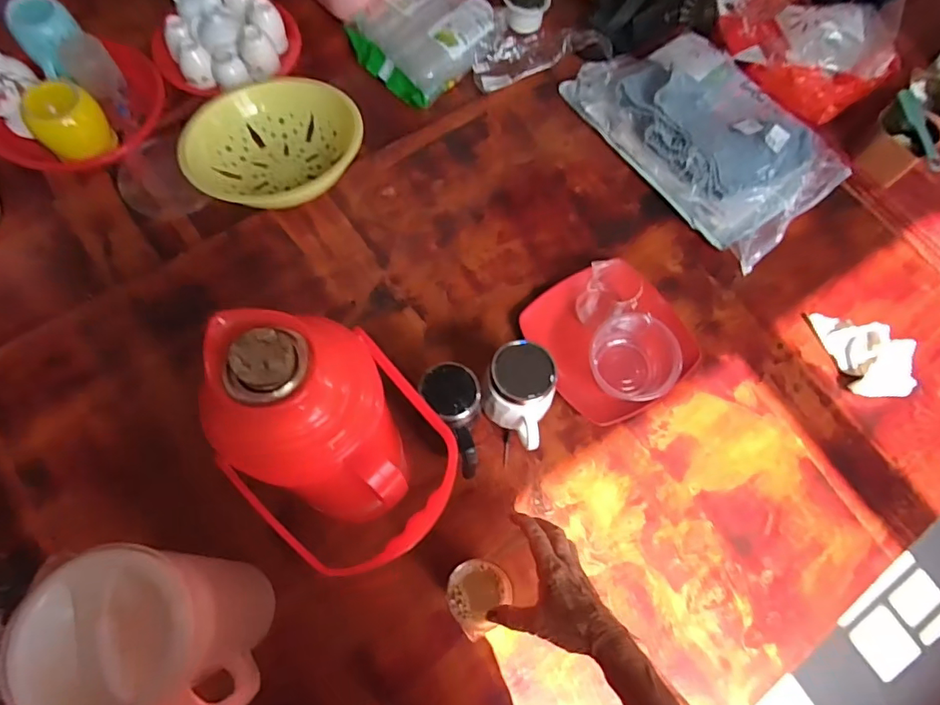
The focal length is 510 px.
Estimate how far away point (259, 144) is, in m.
0.726
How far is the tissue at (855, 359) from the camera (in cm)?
71.6
